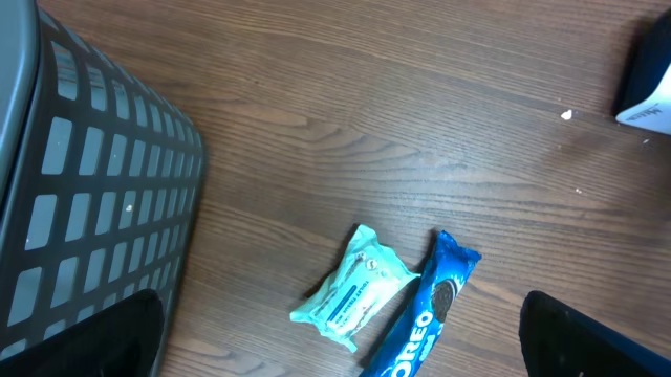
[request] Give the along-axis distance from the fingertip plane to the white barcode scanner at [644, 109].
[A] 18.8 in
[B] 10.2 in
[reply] [B] 10.2 in
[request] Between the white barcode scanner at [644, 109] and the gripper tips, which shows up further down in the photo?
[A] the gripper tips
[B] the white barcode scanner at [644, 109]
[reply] [A] the gripper tips
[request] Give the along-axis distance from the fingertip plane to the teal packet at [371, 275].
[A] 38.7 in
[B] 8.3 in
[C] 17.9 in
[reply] [B] 8.3 in
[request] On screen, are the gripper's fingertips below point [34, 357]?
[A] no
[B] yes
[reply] [A] no
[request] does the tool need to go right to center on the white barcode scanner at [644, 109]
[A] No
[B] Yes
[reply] [B] Yes
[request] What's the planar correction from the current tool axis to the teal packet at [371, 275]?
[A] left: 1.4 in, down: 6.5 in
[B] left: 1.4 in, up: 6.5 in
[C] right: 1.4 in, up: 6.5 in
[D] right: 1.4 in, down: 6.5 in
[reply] [D] right: 1.4 in, down: 6.5 in
